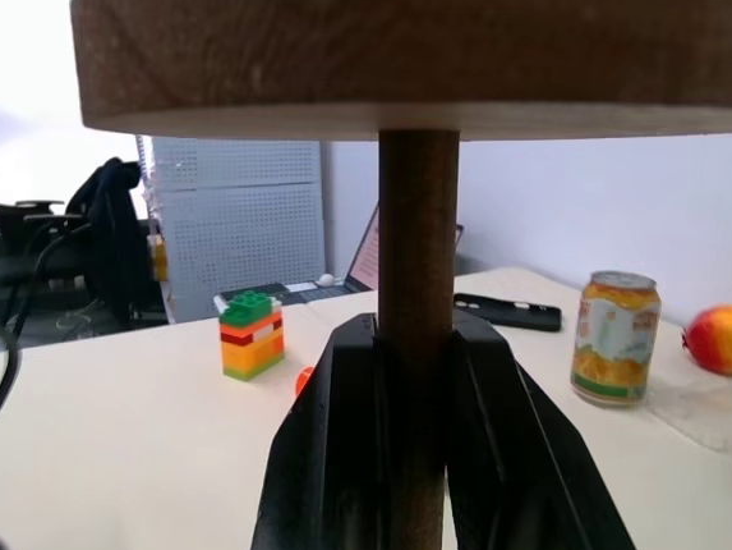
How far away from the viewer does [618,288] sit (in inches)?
16.72

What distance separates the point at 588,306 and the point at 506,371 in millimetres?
405

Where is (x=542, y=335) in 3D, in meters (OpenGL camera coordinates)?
(0.209, -0.072, -0.602)

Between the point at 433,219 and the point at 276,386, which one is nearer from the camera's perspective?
the point at 433,219

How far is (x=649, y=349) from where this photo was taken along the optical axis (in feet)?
1.41

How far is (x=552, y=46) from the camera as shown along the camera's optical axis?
1.86 inches

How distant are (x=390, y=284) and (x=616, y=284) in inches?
15.89

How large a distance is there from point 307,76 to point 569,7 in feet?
0.08

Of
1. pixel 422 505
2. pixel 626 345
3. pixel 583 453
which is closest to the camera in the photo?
pixel 583 453

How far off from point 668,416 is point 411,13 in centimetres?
48.8

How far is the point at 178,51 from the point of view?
5.4 centimetres

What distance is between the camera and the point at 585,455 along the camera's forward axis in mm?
63

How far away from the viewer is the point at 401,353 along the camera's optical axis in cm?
8.1

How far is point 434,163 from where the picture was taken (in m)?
0.08

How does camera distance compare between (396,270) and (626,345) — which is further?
(626,345)

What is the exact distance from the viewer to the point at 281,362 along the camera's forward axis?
1.729ft

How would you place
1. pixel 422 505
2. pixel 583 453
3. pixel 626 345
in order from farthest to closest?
pixel 626 345 → pixel 422 505 → pixel 583 453

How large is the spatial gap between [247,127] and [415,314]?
0.123 ft

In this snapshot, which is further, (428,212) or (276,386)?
(276,386)

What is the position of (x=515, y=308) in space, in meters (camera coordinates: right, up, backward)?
(0.195, -0.044, -0.663)

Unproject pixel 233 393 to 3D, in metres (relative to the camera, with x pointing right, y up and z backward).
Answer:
(-0.125, -0.111, -0.469)

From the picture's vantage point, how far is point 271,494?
6.1 centimetres

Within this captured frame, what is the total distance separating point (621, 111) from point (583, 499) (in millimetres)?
44
